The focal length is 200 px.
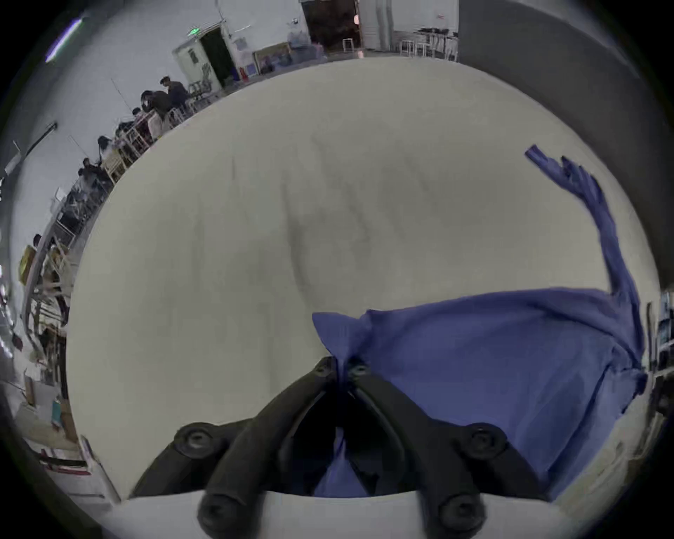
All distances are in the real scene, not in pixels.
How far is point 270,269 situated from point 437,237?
0.498 feet

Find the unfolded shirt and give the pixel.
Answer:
(493,364)

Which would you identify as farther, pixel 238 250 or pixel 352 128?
pixel 352 128

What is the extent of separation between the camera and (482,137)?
0.205m

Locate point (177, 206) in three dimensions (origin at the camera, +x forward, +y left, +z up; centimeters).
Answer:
(23.3, 24.5, 9.8)

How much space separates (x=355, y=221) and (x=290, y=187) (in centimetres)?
8.4

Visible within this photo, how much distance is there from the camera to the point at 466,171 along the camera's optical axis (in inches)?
7.06

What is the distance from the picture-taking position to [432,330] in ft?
0.509

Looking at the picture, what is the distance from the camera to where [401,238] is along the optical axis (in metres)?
0.164

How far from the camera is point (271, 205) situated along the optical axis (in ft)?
0.633

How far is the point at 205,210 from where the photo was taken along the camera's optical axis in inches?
8.33

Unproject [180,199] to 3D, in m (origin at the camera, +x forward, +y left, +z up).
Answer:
(0.238, 0.245, 0.110)

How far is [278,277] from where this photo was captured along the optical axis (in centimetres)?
17.3

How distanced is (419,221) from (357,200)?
0.060 meters

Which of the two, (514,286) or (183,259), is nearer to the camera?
(514,286)

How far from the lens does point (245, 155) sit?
250 millimetres

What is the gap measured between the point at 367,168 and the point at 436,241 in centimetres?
10.6

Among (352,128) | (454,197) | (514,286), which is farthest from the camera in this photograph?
(352,128)
